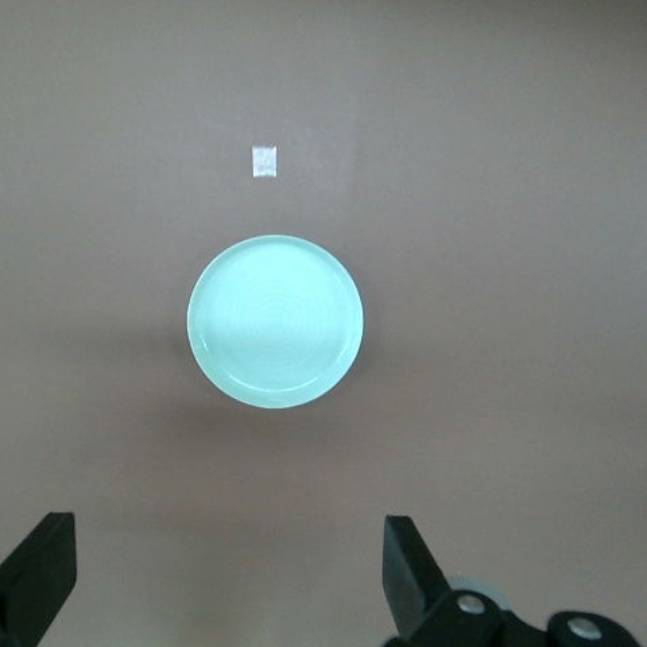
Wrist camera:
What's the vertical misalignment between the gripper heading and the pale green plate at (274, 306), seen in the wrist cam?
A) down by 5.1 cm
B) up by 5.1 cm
B) up by 5.1 cm
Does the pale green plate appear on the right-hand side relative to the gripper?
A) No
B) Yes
B) Yes
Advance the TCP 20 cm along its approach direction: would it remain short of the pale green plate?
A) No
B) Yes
B) Yes
